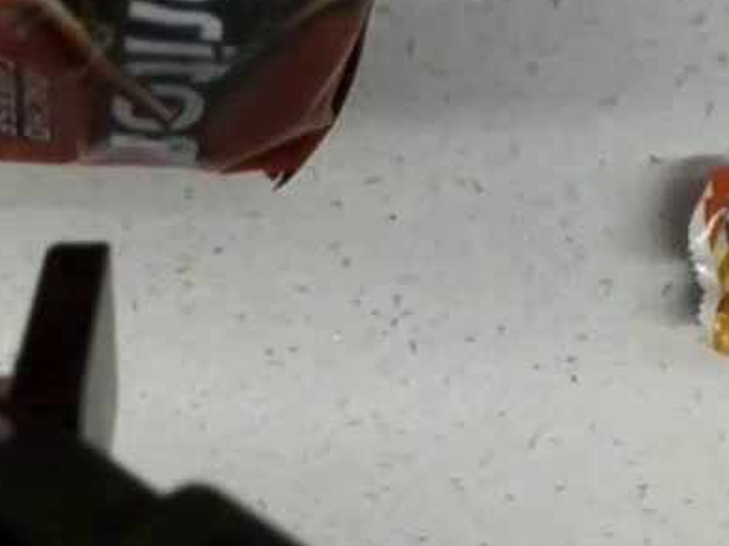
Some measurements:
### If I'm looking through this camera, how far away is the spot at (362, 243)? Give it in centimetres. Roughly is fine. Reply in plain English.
That's 30 centimeters.

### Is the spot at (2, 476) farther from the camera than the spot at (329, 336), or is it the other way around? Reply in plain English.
The spot at (329, 336), I'd say.

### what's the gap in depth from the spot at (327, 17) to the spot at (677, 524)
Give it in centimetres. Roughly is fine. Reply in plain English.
My estimate is 17 centimeters.

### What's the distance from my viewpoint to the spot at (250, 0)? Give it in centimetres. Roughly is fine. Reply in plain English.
Maybe 20 centimeters.

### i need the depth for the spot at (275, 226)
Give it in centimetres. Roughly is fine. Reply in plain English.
30 centimeters, roughly.

